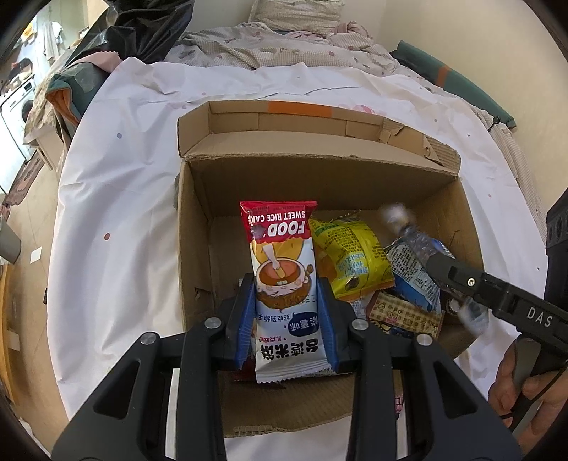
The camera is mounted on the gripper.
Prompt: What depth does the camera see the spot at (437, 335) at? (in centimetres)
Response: 16.3 centimeters

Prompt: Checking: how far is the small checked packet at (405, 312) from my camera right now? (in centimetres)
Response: 18.7 centimeters

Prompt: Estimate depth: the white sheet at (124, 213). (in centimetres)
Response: 23.7 centimeters

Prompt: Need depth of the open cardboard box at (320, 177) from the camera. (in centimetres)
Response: 17.9 centimeters

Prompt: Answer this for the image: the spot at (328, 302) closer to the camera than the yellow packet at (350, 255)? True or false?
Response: true

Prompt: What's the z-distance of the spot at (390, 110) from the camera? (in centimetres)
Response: 46.8 centimeters

